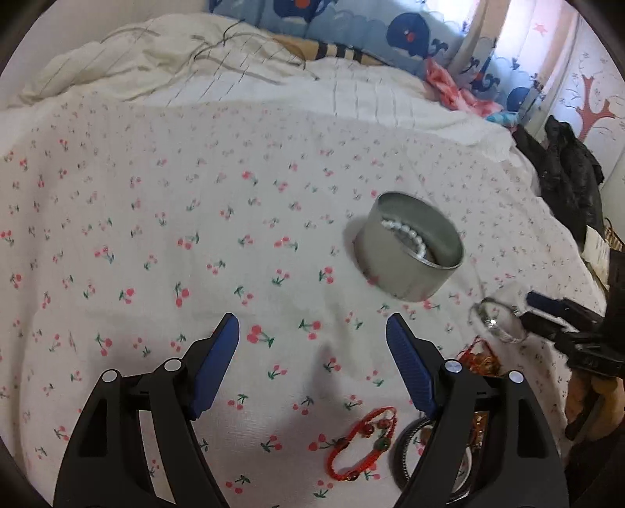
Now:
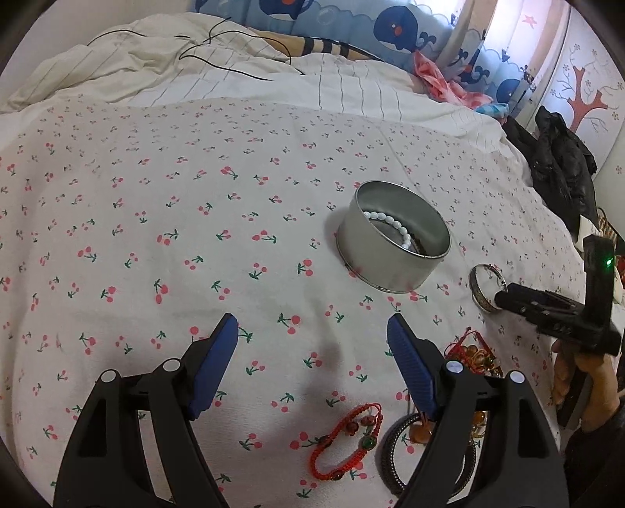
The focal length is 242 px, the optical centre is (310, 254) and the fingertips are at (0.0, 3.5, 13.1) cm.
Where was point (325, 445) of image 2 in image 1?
[342, 446]
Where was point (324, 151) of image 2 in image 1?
[341, 158]
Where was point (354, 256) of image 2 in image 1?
[372, 264]
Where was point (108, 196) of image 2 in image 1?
[125, 196]
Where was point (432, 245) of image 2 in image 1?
[446, 257]
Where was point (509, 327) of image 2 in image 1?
[515, 337]
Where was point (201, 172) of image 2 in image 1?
[221, 176]
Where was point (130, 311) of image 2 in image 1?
[150, 313]
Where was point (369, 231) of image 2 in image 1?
[387, 240]
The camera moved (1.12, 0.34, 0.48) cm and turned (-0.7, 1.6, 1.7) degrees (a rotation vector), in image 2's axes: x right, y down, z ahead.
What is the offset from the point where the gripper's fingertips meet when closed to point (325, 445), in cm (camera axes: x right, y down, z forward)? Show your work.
In image 1: (342, 446)
Lens distortion: too large to triangulate
Depth by eye ~ 11.3 cm
Right of the camera ~ 0.9 cm
Down from the camera ~ 11.6 cm
From the fingertips = (right, down, depth) - fingertips = (0.9, 11.6, 11.3) - (0.0, 3.5, 13.1) = (0.9, 8.1, -1.8) cm
Between the fingers? no
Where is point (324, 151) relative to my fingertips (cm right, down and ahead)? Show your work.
In image 1: (341, 158)
Lens distortion: small
Without the rotation = (341, 158) rotated by (0.7, -1.6, -1.7) degrees = (331, 154)
Shift in x = 331 - 324 = 7 px, too small to triangulate
Depth by eye ~ 30.9 cm
Right of the camera ~ 1.9 cm
Down from the camera ~ -14.2 cm
From the fingertips = (right, down, depth) - fingertips = (1.9, -14.2, 30.9) - (0.0, 3.5, 13.1) = (1.9, -17.7, 17.8) cm
Between the fingers? no
